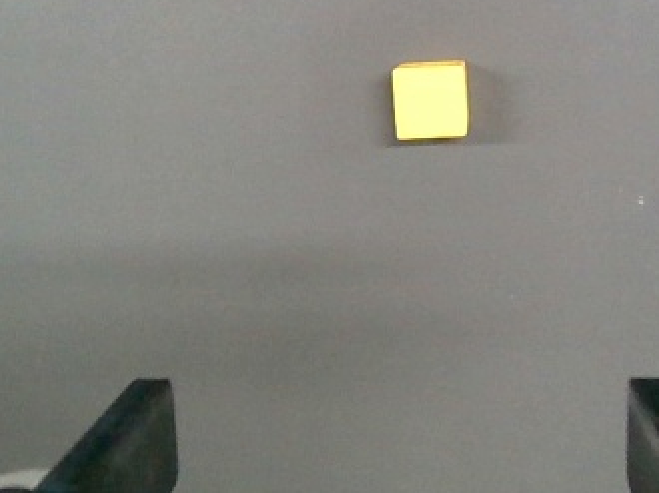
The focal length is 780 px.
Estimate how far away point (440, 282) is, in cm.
61.4
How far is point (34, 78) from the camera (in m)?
0.608
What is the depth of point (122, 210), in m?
0.620
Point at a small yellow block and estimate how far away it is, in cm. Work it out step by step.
Position in the image: (428, 90)
Opposite edges: (431, 62), (431, 138)
Size in pixels = 138 - 62 = 76 px
Actual size ≈ 5.3 cm
Distance = focal length * actual size / size in pixels = 780 * 5.3 / 76 = 54.4 cm
